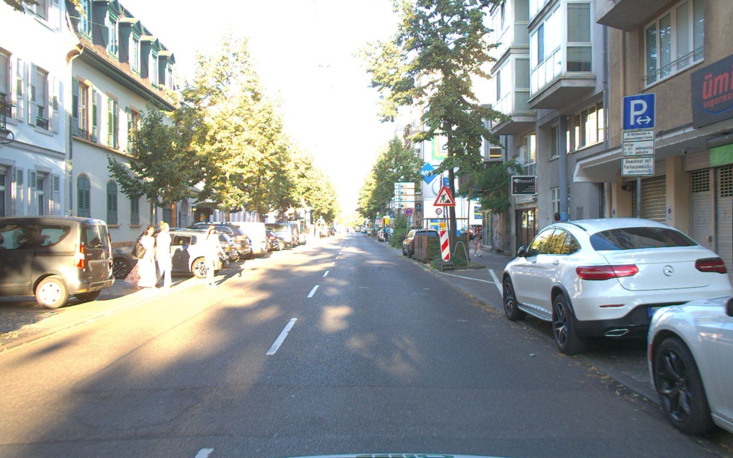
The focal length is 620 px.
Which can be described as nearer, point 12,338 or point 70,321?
point 12,338

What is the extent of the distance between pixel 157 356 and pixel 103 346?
1534 millimetres

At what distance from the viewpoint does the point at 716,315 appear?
4.47m

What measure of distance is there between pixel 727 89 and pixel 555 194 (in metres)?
15.0

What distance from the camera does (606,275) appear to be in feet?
23.3

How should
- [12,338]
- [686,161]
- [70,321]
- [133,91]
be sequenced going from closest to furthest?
[12,338] → [70,321] → [686,161] → [133,91]

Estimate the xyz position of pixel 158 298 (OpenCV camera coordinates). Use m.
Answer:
(-5.08, 1.65, 14.65)

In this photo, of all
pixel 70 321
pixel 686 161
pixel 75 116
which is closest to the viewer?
pixel 70 321

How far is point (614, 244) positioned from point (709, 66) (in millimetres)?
5800

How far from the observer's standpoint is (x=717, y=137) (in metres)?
11.4

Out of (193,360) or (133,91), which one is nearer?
(193,360)

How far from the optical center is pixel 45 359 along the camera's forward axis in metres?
7.81

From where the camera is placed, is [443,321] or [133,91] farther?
[133,91]

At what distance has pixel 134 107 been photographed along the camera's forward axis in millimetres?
33646

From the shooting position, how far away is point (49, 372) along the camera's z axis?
707cm

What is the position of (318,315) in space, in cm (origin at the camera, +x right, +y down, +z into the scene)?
(-93, 149, 1065)

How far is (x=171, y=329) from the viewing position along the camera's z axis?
32.0 feet

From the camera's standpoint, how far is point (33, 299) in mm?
11915

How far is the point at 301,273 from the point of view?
847 inches

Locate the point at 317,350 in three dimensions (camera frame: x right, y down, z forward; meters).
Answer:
(-0.68, 1.49, 7.66)

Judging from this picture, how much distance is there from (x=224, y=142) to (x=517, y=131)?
15.5m

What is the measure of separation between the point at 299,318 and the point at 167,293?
6616 mm

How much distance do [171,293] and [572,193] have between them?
596 inches
